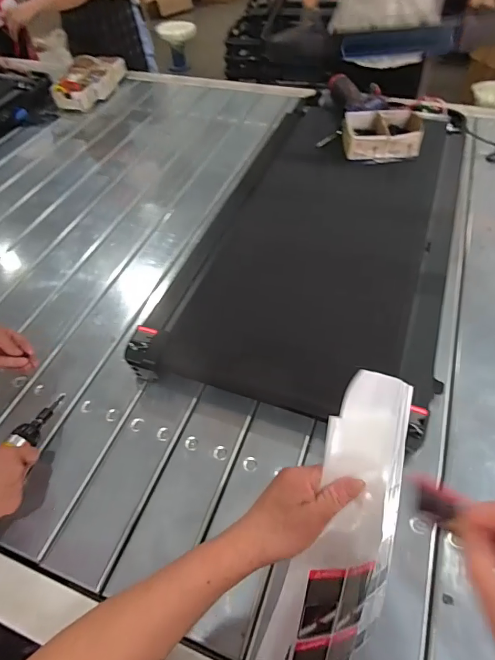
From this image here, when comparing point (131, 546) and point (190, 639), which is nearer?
point (190, 639)

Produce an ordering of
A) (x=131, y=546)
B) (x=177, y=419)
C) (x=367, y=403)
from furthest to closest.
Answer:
(x=177, y=419)
(x=131, y=546)
(x=367, y=403)

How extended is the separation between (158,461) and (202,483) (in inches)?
3.17

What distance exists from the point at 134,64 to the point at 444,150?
1365 mm

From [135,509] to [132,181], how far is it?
0.98 m

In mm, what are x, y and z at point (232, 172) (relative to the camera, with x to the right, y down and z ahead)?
(-44, -466, 1229)

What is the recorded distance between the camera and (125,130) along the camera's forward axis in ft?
4.82

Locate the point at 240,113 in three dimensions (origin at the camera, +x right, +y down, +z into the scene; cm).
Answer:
(-2.5, -76.7, 147.8)

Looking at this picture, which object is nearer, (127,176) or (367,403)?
(367,403)

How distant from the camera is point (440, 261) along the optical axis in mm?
826

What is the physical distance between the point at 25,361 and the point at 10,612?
37.0 cm

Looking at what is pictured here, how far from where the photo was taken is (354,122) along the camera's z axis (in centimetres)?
106.4

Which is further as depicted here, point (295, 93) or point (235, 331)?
point (295, 93)

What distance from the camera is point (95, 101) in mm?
1553

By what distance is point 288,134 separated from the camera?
116.8 cm

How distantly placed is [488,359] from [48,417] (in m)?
0.78

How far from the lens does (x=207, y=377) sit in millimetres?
745

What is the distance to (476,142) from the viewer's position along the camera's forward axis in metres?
1.25

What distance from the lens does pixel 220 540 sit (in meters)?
0.34

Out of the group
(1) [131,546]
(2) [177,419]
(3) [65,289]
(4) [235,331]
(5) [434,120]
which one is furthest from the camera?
(5) [434,120]

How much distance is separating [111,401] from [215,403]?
0.18 metres

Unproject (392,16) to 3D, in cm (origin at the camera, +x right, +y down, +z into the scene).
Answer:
(52.8, -114.0, 151.5)

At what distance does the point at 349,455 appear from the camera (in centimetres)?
34.2
